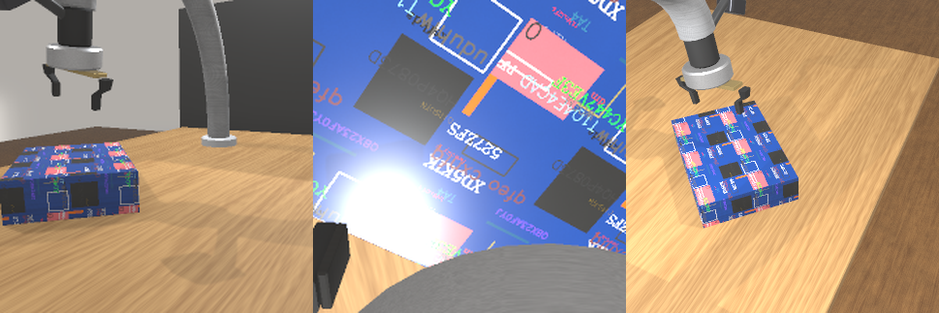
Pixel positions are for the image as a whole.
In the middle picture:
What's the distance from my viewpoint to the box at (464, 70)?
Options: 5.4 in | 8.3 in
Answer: 8.3 in
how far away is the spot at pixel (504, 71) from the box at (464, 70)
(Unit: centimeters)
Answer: 1.5 cm
